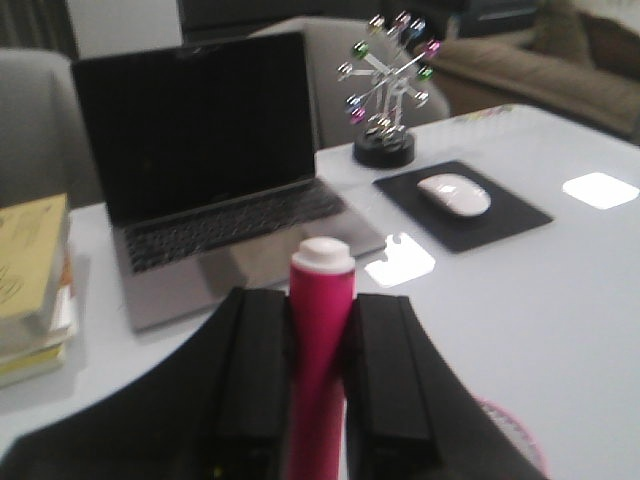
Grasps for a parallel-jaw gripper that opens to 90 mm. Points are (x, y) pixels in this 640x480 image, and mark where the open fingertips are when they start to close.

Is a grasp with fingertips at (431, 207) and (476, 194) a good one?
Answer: Yes

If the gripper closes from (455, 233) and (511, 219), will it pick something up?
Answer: No

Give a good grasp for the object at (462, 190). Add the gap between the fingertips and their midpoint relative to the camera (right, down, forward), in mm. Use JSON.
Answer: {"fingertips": [[439, 216], [496, 205]], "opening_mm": 87, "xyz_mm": [197, -9, 656]}

